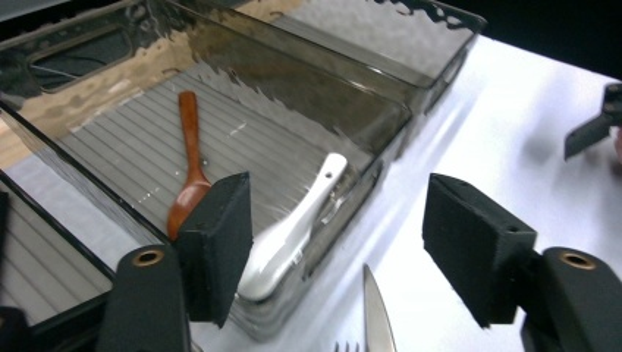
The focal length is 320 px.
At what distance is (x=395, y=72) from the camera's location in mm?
363

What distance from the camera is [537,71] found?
0.384 meters

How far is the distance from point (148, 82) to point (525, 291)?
34.4 cm

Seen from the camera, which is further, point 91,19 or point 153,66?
point 153,66

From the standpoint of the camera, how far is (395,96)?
229 mm

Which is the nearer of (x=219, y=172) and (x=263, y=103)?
(x=219, y=172)

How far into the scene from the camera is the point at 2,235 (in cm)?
20.8

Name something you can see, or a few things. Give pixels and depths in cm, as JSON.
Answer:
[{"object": "white spoon", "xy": [294, 226], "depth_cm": 21.1}, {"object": "bin", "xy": [330, 94], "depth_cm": 23.8}, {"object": "wooden spoon", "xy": [188, 176], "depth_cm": 23.4}]

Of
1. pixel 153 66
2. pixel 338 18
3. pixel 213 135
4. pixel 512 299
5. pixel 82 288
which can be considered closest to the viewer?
pixel 512 299

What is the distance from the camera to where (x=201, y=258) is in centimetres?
6.9

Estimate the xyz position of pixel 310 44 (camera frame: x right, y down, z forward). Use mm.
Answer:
(-1, -101, 245)

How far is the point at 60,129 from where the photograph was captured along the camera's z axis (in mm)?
267

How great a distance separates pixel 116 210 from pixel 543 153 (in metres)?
0.352

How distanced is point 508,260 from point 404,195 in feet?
0.622

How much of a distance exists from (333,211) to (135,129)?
21.6 centimetres

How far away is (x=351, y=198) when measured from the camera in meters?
0.165

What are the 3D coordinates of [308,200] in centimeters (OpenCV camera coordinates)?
(-0.2, 1.8, 23.4)

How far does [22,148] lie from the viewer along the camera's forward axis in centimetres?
24.8
